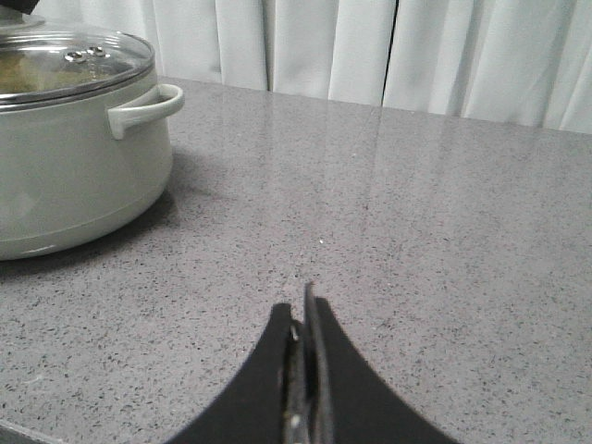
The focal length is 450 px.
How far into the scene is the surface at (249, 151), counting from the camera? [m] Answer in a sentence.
It's roughly 0.59 m from the lens.
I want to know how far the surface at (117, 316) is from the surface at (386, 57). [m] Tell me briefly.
Somewhere around 0.57 m.
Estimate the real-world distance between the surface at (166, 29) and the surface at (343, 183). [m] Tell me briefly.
0.48 m
